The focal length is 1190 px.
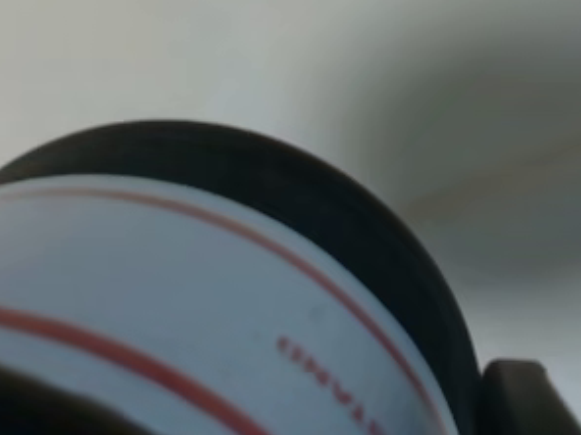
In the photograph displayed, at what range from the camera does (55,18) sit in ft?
0.98

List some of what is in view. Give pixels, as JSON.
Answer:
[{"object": "cup", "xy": [122, 332]}]

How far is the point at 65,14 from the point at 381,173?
8.8cm

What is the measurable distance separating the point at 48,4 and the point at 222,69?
46 mm

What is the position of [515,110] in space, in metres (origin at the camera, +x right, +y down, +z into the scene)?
(0.057, -0.027, 0.297)

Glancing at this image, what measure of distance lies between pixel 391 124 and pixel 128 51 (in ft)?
0.22

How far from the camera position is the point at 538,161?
0.30 meters

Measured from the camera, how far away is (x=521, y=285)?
0.31 meters

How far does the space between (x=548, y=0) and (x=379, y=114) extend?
5.1 cm

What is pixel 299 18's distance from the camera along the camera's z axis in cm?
29.5

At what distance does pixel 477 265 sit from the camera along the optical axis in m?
0.31

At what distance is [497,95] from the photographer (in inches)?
11.67

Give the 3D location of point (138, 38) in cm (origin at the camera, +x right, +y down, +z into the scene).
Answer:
(-3.8, -4.5, 29.9)

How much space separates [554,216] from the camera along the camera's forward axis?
303 mm

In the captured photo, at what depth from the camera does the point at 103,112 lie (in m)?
0.30
